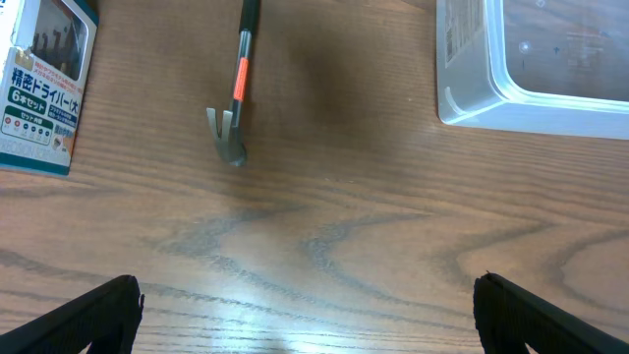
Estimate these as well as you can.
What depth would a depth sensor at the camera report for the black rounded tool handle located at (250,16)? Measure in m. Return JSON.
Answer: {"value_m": 0.258}
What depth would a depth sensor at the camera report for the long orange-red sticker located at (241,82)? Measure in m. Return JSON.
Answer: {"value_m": 0.237}
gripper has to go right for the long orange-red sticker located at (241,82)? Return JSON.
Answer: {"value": false}
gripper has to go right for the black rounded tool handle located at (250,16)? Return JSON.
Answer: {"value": false}
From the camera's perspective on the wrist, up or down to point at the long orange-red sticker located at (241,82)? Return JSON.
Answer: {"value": "up"}
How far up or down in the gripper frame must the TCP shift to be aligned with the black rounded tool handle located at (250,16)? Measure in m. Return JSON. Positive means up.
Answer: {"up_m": 0.076}
